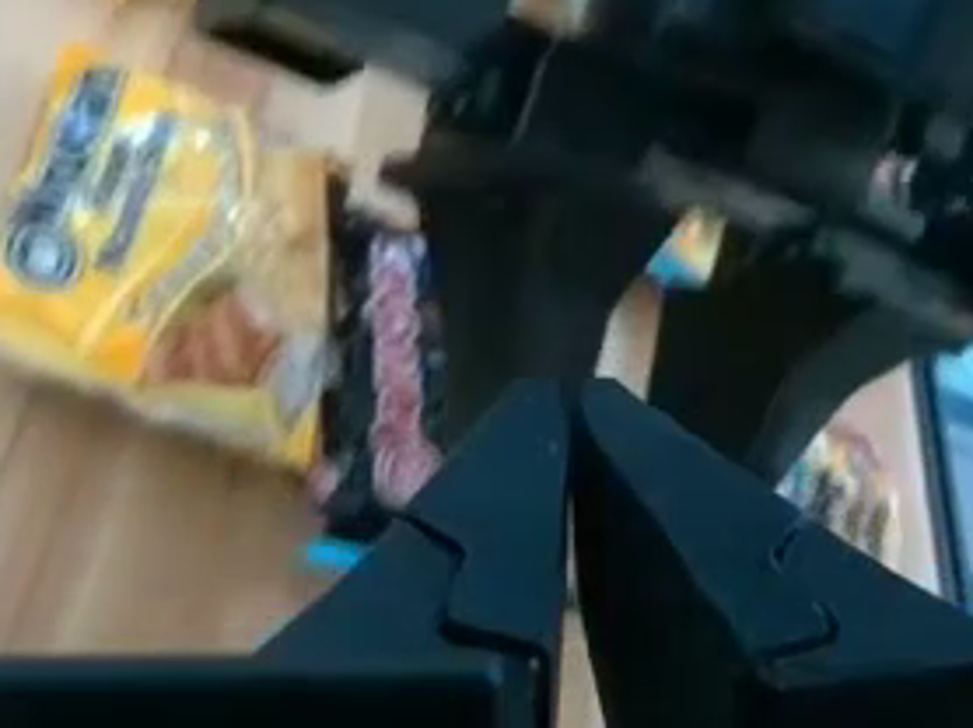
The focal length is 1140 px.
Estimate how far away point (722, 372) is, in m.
0.216
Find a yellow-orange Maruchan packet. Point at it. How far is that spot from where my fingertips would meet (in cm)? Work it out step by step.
Where the fingertips would meet: pixel (563, 434), depth ~ 11.0 cm
Yellow-orange Maruchan packet: pixel (148, 278), depth ~ 33.8 cm
Forward = object depth - fingertip depth = 33.8 - 11.0 = 22.8 cm
Right of the fingertips ~ -10.2 cm
Down from the fingertips ~ -0.7 cm
Distance = sqrt(forward**2 + right**2 + down**2) = sqrt(22.8**2 + (-10.2)**2 + (-0.7)**2) = 25.0 cm
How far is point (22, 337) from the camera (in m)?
0.315
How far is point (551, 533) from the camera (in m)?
0.073
